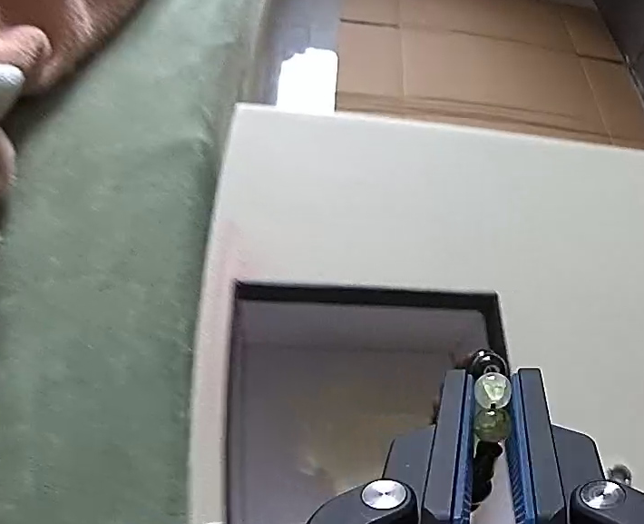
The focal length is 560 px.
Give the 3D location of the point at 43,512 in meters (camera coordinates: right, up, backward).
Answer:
(-0.133, -0.108, -0.211)

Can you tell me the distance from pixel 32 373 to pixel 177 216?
0.114 m

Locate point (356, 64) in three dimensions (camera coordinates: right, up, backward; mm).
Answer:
(55, 382, -1043)

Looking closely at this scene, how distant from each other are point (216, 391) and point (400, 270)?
0.367ft

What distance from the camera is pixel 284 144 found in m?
0.324

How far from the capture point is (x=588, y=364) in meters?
0.262

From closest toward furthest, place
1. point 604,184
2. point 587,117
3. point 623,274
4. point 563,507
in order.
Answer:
point 563,507 < point 623,274 < point 604,184 < point 587,117

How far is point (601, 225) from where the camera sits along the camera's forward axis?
0.310 m

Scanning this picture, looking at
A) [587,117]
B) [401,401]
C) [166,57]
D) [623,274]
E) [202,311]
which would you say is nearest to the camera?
[401,401]

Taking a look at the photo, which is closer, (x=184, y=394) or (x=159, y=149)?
(x=184, y=394)

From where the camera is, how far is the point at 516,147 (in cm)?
33.8

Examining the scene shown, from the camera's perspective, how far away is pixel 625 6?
1.127m

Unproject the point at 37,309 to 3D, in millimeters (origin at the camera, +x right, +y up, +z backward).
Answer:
(-148, -24, -259)

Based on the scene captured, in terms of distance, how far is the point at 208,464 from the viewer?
22.9 cm

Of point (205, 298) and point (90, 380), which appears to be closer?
point (90, 380)

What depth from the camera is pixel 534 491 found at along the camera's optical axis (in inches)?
3.10

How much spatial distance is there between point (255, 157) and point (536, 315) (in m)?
0.179

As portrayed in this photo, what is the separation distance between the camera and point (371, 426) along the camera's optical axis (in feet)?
0.757

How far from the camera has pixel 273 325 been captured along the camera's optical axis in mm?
234

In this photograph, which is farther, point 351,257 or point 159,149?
point 159,149

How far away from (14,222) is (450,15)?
1.127m

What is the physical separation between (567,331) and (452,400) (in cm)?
19.4

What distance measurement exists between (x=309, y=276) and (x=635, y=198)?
0.220 m
